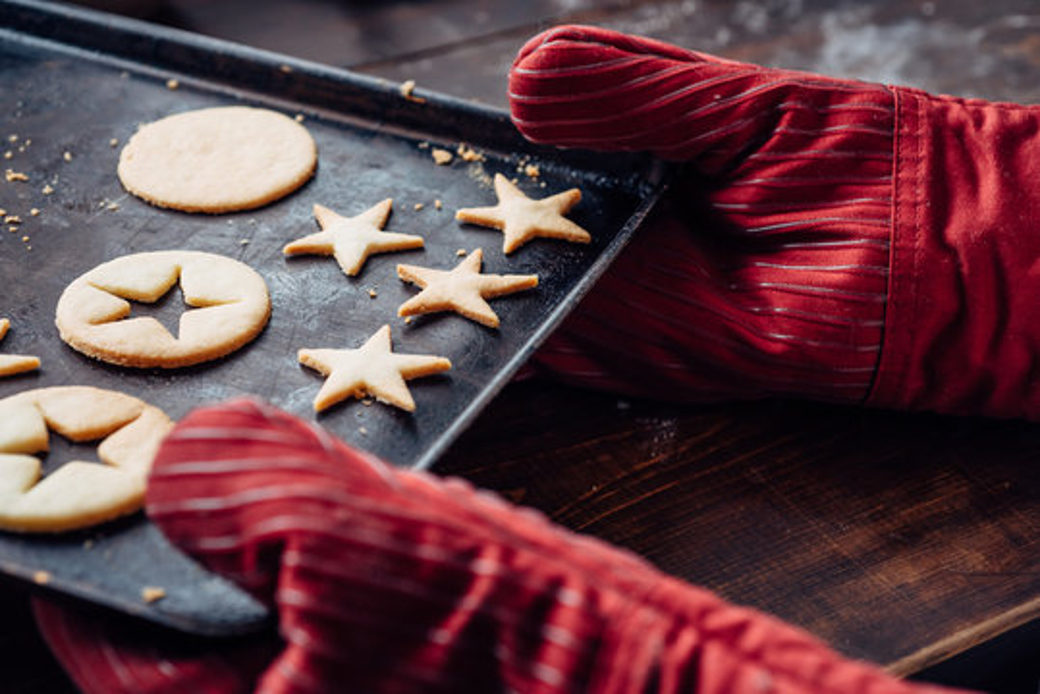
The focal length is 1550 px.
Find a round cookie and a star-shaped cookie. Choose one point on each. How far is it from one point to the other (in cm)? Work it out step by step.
Round cookie: pixel (147, 284), depth ≈ 59.5 cm
Star-shaped cookie: pixel (369, 373), depth ≈ 55.5 cm
Difference in the image plane ≈ 9.5 cm
Depth difference = 59.5 - 55.5 = 4.0 cm
Distance = √(difference in the image plane² + depth difference²) = √(9.5² + 4.0²) = 10.3 cm
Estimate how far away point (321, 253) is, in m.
0.622
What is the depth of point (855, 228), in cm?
57.8
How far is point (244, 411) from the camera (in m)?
0.476
